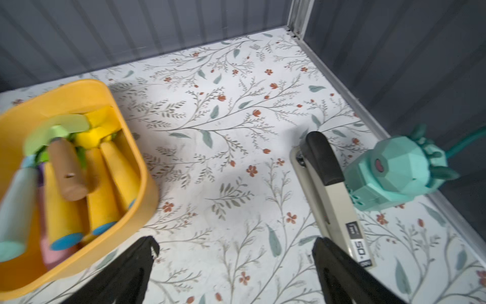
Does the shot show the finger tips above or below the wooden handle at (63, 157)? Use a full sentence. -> The finger tips appear below the wooden handle at (63, 157) in the shot.
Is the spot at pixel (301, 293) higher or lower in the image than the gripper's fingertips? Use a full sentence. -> In the image, the spot at pixel (301, 293) appears lower than the gripper's fingertips.
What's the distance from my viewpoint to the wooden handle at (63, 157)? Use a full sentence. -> Looking through the camera, the wooden handle at (63, 157) is about 190 millimeters away.
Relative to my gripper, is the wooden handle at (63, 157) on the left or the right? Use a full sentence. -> In this image, the wooden handle at (63, 157) sits on the gripper's left.
